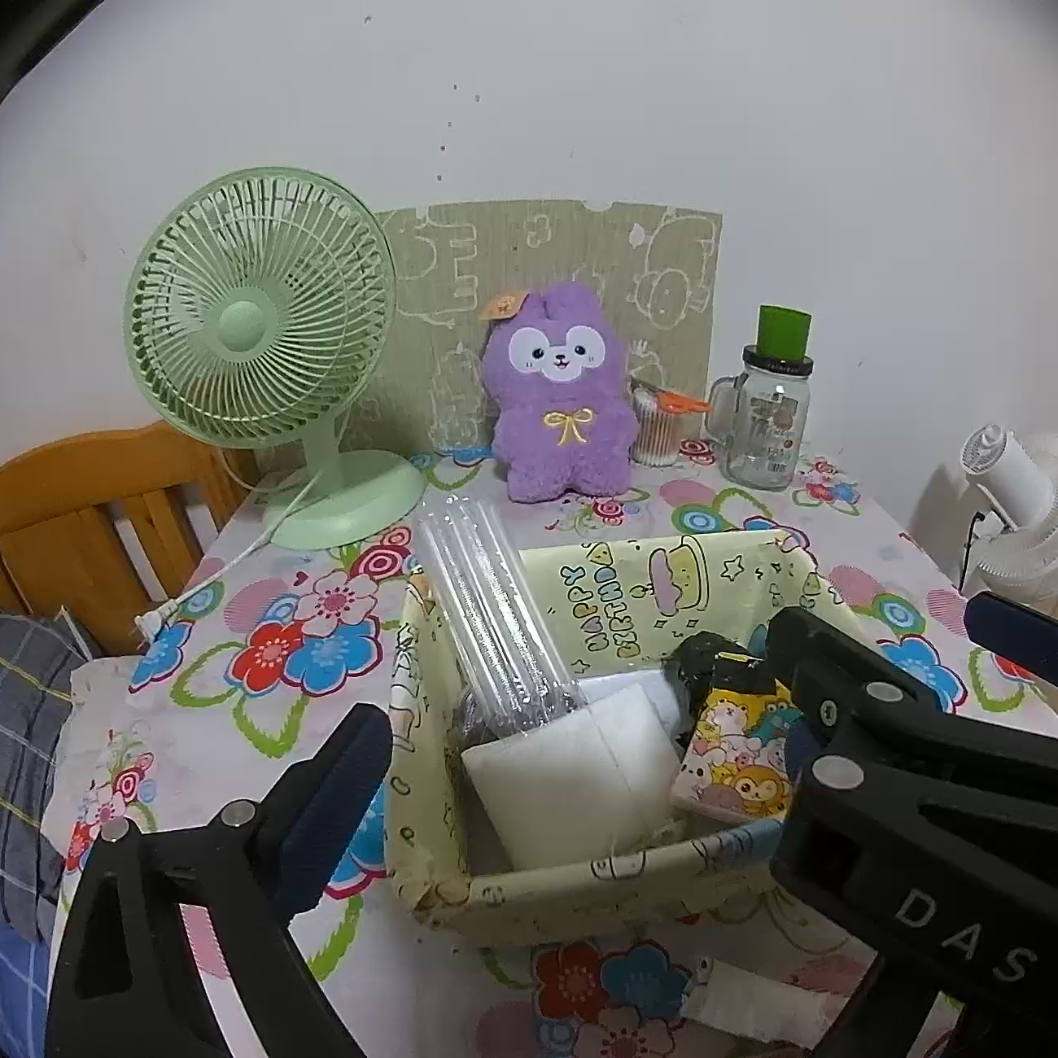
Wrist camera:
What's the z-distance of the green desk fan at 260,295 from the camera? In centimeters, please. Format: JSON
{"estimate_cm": 23.6}
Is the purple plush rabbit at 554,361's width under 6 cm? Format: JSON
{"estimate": false}
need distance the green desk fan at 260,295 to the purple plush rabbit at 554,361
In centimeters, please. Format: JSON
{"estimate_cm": 26.4}
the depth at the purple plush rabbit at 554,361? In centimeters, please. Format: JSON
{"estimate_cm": 42.8}
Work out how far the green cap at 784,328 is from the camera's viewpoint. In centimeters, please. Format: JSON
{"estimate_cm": 40.4}
